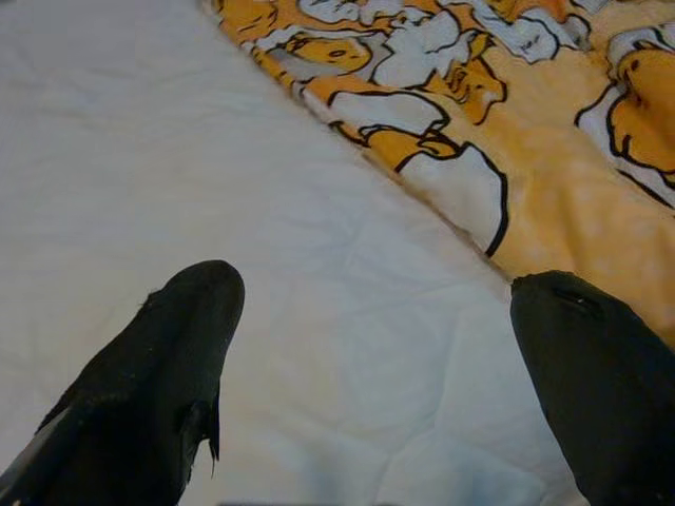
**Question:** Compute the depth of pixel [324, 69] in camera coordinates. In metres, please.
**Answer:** 0.525 metres.

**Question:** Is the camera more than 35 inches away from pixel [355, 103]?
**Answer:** Nope.

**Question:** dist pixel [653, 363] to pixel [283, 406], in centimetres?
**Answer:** 23.4 centimetres.

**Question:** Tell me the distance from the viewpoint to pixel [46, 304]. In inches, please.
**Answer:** 12.7 inches.

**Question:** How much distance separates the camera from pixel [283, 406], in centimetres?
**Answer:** 26.7 centimetres.

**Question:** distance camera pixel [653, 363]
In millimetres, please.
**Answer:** 63 millimetres.

